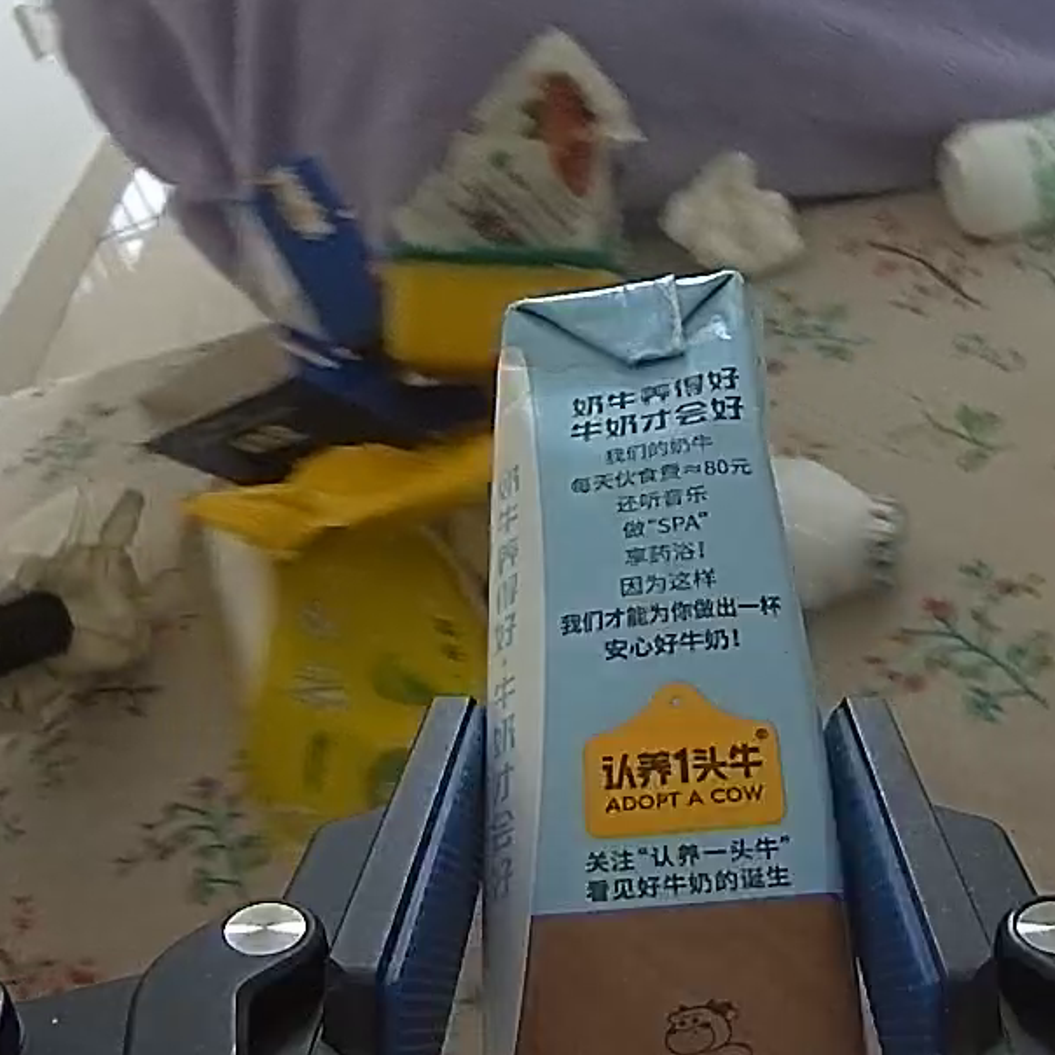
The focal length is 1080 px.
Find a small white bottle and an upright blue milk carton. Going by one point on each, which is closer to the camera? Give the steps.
Small white bottle: pixel (841, 545), depth ≈ 25.4 cm
Upright blue milk carton: pixel (657, 659), depth ≈ 11.0 cm
Compare the depths: 11.0 < 25.4
Answer: upright blue milk carton
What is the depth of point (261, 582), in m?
0.217
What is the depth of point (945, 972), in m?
0.072
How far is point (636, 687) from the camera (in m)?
0.108
